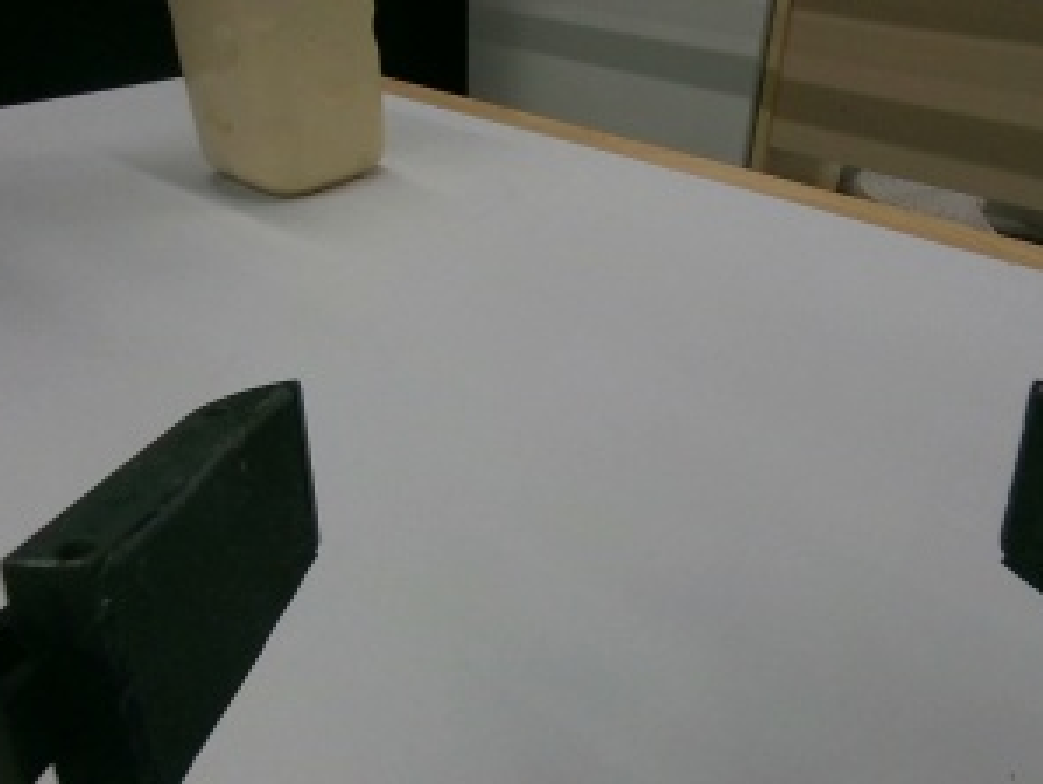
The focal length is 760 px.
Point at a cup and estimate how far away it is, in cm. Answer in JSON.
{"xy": [267, 5], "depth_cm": 35.2}
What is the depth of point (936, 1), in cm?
125.4
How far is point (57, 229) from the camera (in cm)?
36.0
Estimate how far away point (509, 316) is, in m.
0.313
